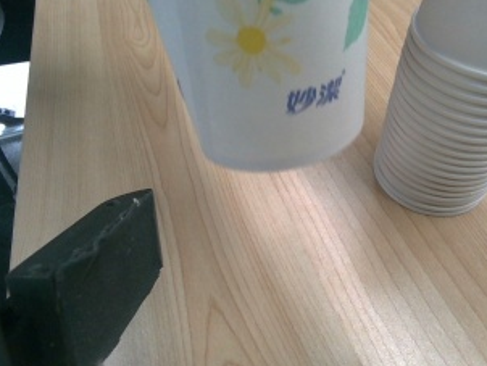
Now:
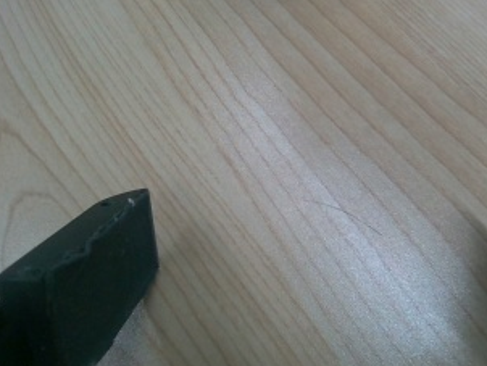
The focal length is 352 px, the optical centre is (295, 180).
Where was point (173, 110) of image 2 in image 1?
[323, 314]
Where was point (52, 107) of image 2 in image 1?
[243, 294]
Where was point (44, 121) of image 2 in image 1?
[238, 305]
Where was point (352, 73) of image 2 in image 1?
[449, 305]
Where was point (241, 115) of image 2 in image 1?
[370, 328]
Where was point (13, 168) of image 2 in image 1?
[219, 340]
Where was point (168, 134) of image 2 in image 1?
[320, 334]
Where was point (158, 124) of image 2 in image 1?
[313, 324]
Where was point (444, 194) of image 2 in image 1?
out of view
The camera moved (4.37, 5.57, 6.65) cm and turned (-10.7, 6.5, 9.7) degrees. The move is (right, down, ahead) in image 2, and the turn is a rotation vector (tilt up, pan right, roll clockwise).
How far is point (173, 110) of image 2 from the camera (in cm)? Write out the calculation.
Match in image 1: (323, 314)
Lens distortion: small
Without the rotation = (323, 314) rotated by (10.7, -6.5, -9.7) degrees = (298, 240)
Disparity in y = 240 - 110 = 130 px
Pixels from centre = 240 - 180 = 60 px
Depth = (focal length × move down - pixels from centre × move ahead) / disparity = (352 × 5.57 - 60 × 6.65) / 130 = (1960.64 - 399) / 130 = 1561.64 / 130 = 12.0 cm
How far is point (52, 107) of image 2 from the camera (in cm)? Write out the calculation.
Match in image 1: (243, 294)
Lens distortion: small
Without the rotation = (243, 294) rotated by (10.7, -6.5, -9.7) degrees = (219, 237)
Disparity in x = 219 - 52 = 167 px
Pixels from centre = 219 - 295 = -76 px
Depth = (focal length × move right - pixels from centre × move ahead) / disparity = (352 × 4.37 - (-76) × 6.65) / 167 = (1538.24 - (-505.4)) / 167 = 2043.64 / 167 = 12.2 cm
